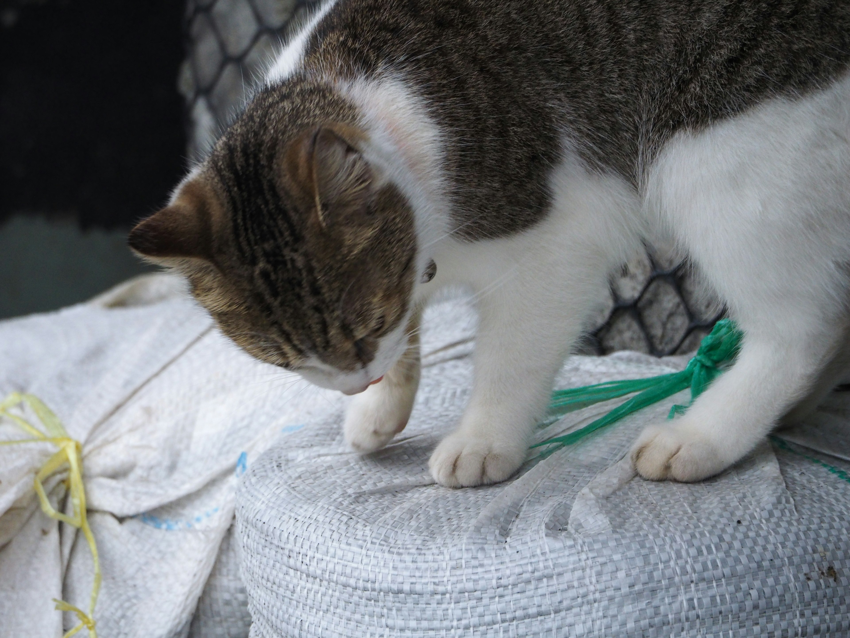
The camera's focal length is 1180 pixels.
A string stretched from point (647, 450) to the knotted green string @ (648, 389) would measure 0.07 m.
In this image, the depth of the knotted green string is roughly 0.45 m.
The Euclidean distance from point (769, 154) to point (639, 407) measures 0.12 m.
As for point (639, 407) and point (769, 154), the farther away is point (639, 407).
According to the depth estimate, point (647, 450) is 0.39 m from the camera.
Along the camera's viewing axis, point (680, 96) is 0.39 m out.
